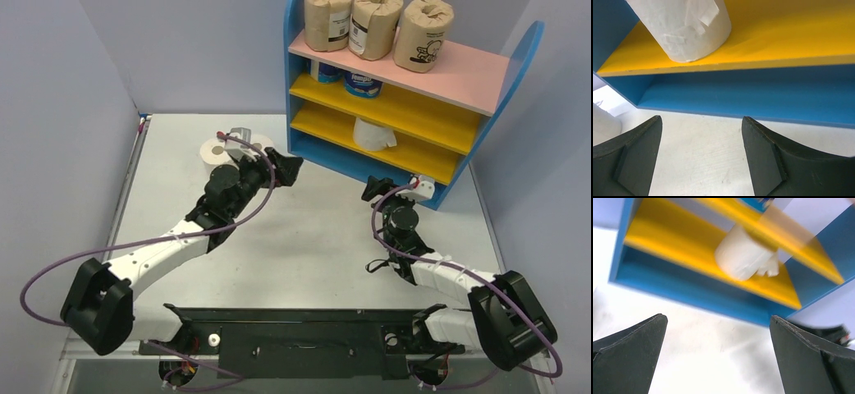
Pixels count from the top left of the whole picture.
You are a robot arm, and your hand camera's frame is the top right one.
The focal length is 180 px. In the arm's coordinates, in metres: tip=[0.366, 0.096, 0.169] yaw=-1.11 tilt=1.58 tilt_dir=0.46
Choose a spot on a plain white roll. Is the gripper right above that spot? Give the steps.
Plain white roll: at (688, 28)
Going straight down, the gripper lands at: (749, 175)
Error right in the image ≈ -0.007 m
Error up in the image ≈ 0.114 m
Image right, in the arm's axes = (cos(yaw), sin(yaw)) = (cos(-1.11), sin(-1.11)) = (0.445, -0.896)
Image up, in the arm's axes = (-sin(yaw), cos(yaw)) = (0.896, 0.445)
Move = error right × image right + error up × image up = -0.007 × (0.445, -0.896) + 0.114 × (0.896, 0.445) = (0.099, 0.057) m
Goal = tip + move = (0.366, 0.096) + (0.099, 0.057) = (0.465, 0.153) m
Distance to move = √(0.099² + 0.057²) = 0.114 m
Lined up (within 0.02 m)? 0.114 ≥ 0.02, so no
